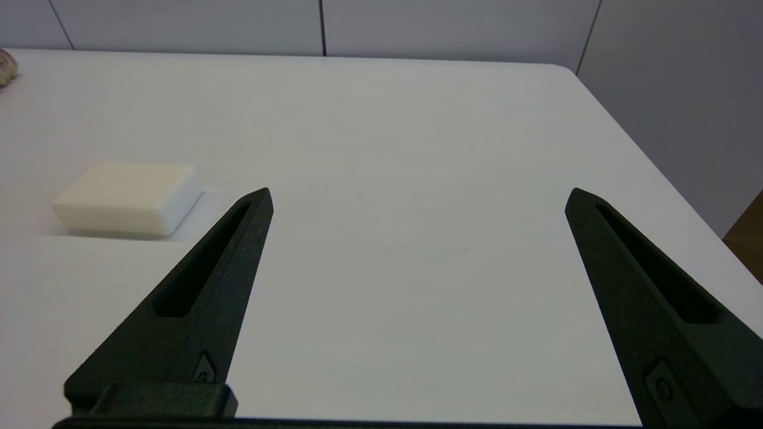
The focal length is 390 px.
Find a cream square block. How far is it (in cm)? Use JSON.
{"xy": [127, 197], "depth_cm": 31.3}
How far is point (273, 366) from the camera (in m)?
0.247
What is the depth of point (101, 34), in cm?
60.6
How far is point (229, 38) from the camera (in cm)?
59.4
